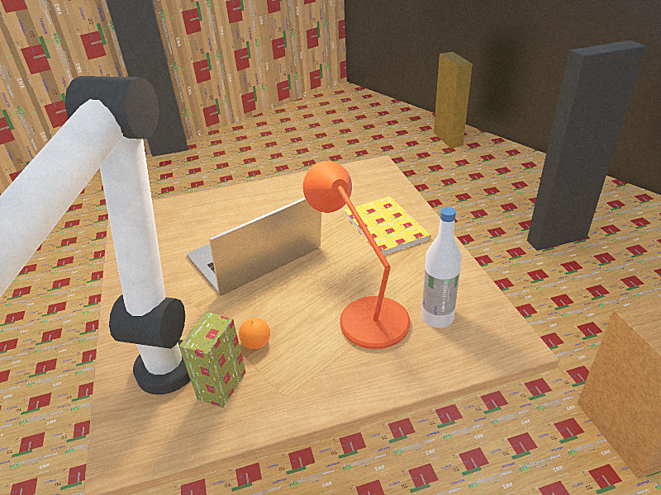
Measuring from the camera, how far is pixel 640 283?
246.1cm

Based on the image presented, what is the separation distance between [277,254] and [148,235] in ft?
1.500

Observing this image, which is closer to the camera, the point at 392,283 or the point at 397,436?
the point at 392,283

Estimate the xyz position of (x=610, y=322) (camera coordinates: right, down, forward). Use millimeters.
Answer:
(910, 246, 1689)

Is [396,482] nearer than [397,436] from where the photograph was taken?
Yes

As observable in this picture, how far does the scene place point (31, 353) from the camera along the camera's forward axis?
91.22 inches

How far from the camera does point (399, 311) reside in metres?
1.229

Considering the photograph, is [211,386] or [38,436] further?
[38,436]

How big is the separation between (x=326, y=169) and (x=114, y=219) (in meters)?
0.503

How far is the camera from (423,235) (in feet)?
4.771

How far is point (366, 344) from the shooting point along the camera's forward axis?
45.56 inches

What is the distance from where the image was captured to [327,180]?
3.940 ft

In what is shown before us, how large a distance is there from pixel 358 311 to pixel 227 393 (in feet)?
1.171

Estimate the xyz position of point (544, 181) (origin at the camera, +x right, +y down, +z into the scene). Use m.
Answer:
(1.031, -0.317, 2.505)

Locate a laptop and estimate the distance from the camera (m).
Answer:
(259,247), 1.303 m

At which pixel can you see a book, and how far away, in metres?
[388, 225], 1.501 metres

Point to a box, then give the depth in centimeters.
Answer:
[213, 359], 98.8 centimeters

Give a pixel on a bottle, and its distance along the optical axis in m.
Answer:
(441, 274), 1.106 m

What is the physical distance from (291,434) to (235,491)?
92.7 cm

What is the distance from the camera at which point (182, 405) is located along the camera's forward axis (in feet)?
3.524

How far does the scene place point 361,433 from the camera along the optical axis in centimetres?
191.5
